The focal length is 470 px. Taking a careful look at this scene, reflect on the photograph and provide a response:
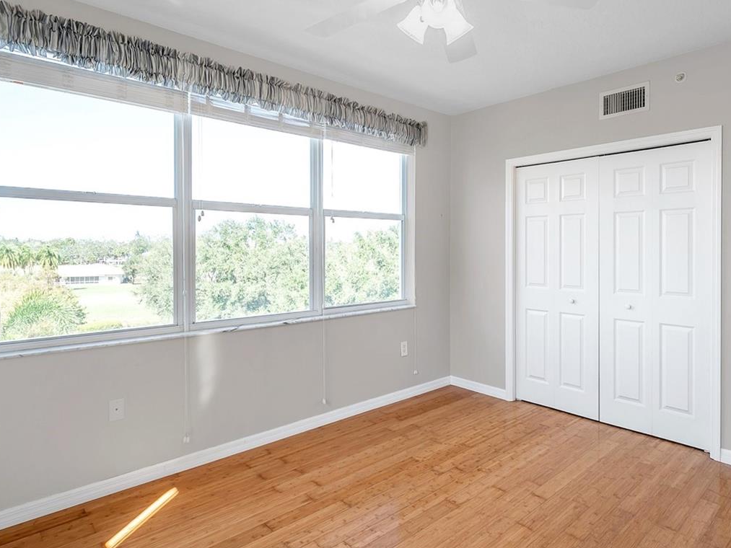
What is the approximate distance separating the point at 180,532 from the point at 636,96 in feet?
12.5

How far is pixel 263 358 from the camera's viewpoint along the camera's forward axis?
134 inches

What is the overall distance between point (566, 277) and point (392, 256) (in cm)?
151

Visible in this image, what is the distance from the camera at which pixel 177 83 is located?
292 centimetres

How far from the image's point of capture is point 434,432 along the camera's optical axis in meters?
3.48

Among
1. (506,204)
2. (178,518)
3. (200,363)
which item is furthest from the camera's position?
(506,204)

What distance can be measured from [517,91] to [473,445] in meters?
2.81

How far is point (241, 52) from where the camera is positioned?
319cm

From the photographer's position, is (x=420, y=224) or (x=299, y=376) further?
(x=420, y=224)

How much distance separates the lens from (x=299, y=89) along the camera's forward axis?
11.1 ft

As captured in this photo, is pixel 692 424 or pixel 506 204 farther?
pixel 506 204

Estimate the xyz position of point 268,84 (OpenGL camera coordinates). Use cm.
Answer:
(-64, 129, -323)

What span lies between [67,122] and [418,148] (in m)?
2.62

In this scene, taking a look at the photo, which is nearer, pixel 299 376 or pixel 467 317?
pixel 299 376

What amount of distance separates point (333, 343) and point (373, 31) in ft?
7.40

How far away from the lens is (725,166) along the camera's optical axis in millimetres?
2672

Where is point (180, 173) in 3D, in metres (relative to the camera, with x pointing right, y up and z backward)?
(-1.11, 0.63, -3.04)

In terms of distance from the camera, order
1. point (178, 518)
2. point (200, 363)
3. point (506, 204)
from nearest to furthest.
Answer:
point (178, 518) → point (200, 363) → point (506, 204)

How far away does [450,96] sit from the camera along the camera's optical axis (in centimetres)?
393

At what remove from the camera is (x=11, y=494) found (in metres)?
2.62

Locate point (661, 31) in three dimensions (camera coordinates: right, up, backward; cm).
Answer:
(179, 147, -253)

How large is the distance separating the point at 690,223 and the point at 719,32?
1192mm

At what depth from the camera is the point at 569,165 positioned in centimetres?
360
